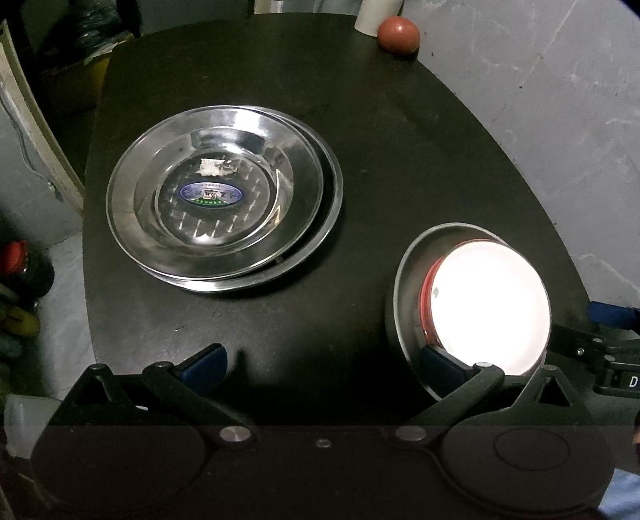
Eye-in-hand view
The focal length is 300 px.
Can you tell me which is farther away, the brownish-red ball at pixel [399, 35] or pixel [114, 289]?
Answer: the brownish-red ball at pixel [399, 35]
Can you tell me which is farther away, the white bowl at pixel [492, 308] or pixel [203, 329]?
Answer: pixel [203, 329]
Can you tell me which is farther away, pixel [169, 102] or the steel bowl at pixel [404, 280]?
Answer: pixel [169, 102]
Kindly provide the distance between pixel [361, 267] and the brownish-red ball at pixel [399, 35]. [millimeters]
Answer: approx. 394 mm
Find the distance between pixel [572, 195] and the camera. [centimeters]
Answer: approx. 26.1 cm
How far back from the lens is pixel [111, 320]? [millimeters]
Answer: approx. 172 mm
